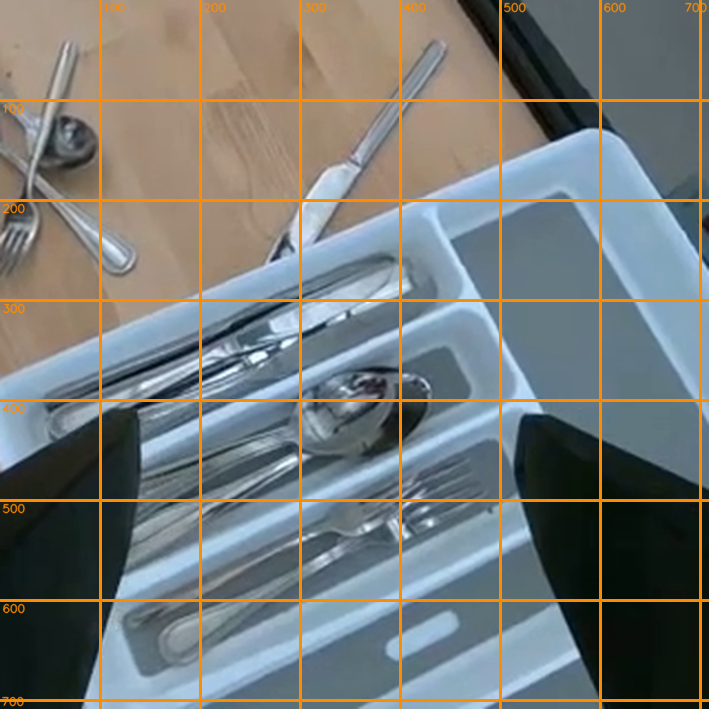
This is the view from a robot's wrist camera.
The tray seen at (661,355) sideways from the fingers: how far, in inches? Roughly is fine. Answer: Just about 9 inches right.
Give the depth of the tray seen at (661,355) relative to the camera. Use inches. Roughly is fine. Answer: Looks like 16 inches.
